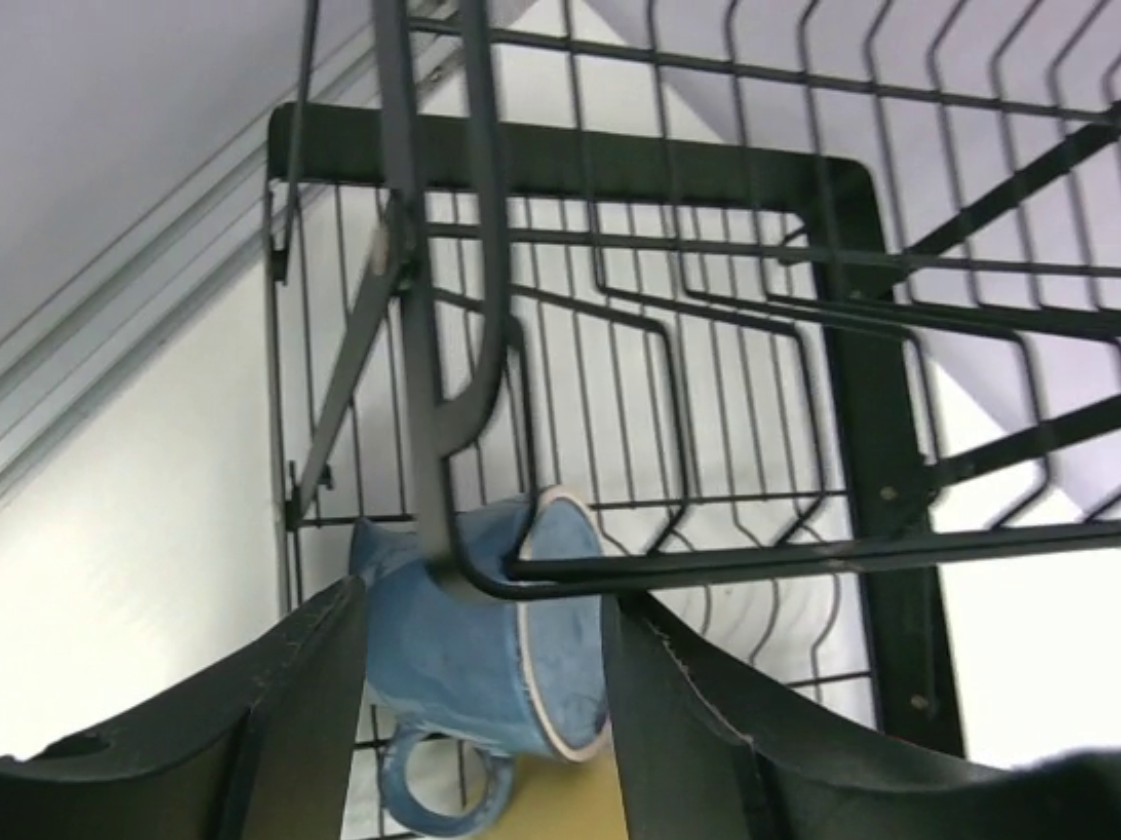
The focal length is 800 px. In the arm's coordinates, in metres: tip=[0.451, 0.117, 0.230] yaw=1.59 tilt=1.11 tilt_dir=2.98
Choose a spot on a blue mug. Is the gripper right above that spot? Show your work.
Blue mug: pixel (477, 658)
Going straight down, the gripper lands at: (481, 597)
Offset right in the image ≈ 0.032 m
Offset up in the image ≈ -0.011 m
Image right, in the arm's axes = (cos(yaw), sin(yaw)) = (cos(1.59), sin(1.59)) = (-0.019, 1.000)
Image up, in the arm's axes = (-sin(yaw), cos(yaw)) = (-1.000, -0.019)
Move = offset right · image right + offset up · image up = 0.032 · (-0.019, 1.000) + (-0.011) · (-1.000, -0.019) = (0.010, 0.032) m
New position = tip + move = (0.451, 0.117) + (0.010, 0.032) = (0.461, 0.149) m
Distance to move = √(0.010² + 0.032²) = 0.034 m
Lined up (within 0.02 m)? 0.034 ≥ 0.02, so no
